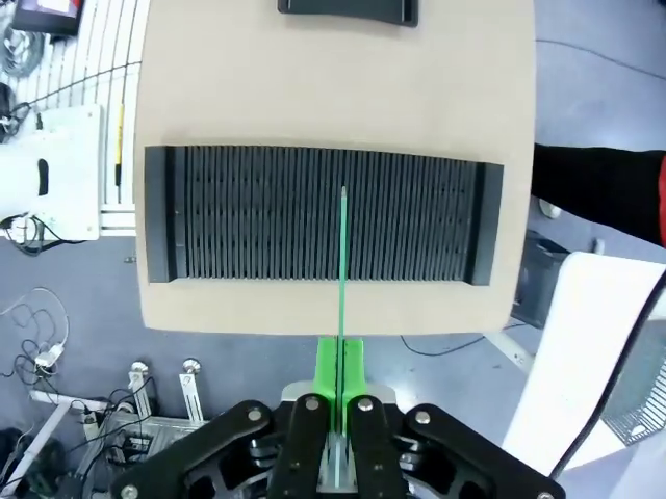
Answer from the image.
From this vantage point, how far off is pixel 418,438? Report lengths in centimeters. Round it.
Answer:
approx. 9 cm
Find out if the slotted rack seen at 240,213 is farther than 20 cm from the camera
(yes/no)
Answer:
yes
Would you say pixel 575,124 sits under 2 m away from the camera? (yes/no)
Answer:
yes
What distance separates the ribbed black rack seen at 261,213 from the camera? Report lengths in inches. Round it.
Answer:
approx. 19 in
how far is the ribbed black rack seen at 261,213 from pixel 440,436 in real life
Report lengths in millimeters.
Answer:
approx. 419 mm
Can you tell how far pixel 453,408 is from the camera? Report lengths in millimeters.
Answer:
approx. 1765 mm
